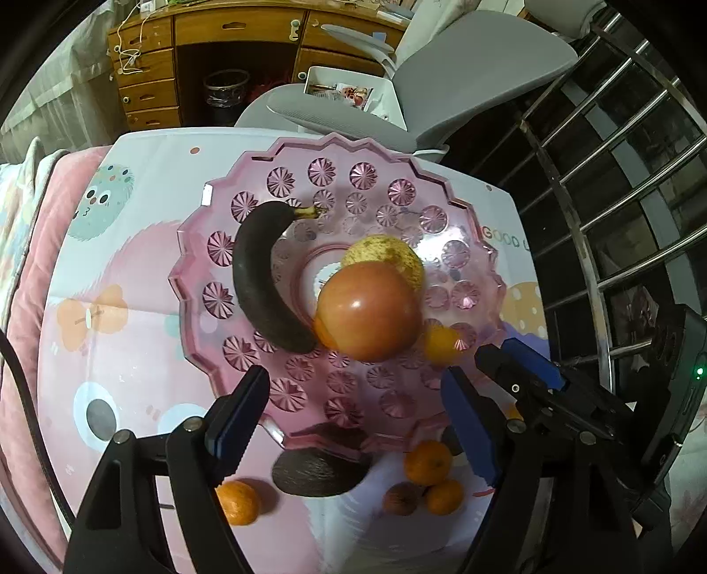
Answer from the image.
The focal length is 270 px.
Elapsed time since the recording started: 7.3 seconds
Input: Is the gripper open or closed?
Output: It is open.
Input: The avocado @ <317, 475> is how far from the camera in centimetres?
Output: 15.9 cm
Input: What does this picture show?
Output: A gripper reaches over a table with a pink scalloped plate holding a dark banana and other round fruit, with more fruit on the tablecloth and a gray chair and wooden desk behind.
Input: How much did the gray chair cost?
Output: Can't tell from the photo.
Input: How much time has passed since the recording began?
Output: 7.3 seconds
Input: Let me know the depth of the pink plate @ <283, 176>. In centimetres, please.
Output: 22.9 cm
